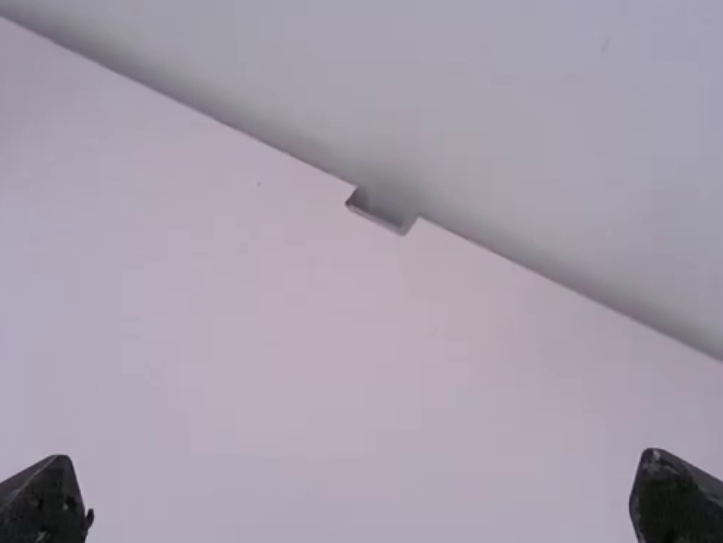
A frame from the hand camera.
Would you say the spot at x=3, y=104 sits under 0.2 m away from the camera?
nope
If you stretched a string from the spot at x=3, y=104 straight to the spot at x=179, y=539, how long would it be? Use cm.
46.2 cm
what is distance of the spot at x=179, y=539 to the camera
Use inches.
13.3 in
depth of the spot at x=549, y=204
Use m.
0.490 m
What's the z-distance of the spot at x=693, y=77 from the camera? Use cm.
37.8 cm
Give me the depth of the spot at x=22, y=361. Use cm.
39.2 cm
